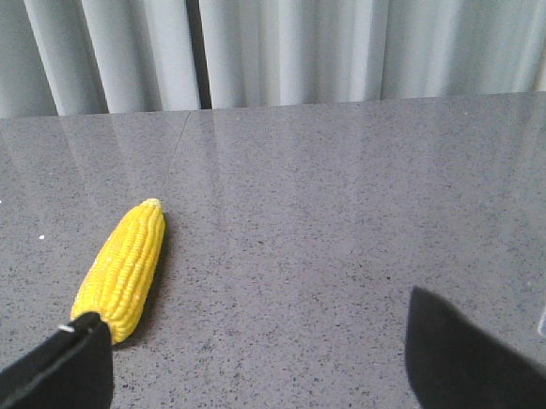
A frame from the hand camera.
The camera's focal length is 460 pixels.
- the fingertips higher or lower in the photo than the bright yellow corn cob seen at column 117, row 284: lower
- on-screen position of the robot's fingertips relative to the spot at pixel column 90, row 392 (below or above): above
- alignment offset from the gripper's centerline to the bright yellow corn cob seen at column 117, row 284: 10.8 centimeters left; 10.4 centimeters down
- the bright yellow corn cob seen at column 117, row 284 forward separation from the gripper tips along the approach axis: 21.5 centimeters
